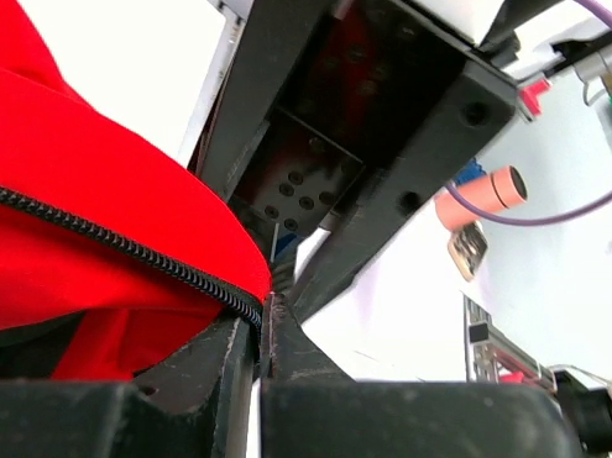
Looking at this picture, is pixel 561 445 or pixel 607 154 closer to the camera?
pixel 561 445

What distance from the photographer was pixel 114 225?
117mm

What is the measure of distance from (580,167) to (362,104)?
2.770 metres

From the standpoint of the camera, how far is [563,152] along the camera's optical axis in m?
2.647

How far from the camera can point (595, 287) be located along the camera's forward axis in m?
2.208

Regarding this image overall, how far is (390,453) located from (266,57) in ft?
0.457

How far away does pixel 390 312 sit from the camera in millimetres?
630

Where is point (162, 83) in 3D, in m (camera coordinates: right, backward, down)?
(-0.142, -0.478, -0.144)

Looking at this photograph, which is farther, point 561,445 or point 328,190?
point 328,190

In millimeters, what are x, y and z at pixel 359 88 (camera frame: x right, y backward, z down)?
(17, -165, -47)

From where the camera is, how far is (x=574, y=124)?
8.907 feet

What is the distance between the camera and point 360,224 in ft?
0.536

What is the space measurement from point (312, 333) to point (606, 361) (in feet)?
6.561

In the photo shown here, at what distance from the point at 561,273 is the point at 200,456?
2.557 metres

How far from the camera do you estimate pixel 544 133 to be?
2768 millimetres

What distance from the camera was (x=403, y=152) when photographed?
0.530 feet

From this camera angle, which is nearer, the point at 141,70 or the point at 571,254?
the point at 141,70
